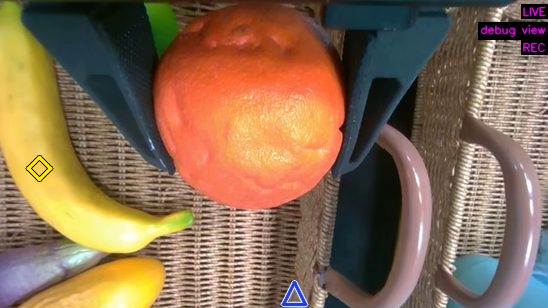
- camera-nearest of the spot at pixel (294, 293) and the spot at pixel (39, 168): spot at pixel (39, 168)
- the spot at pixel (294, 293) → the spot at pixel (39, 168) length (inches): 8
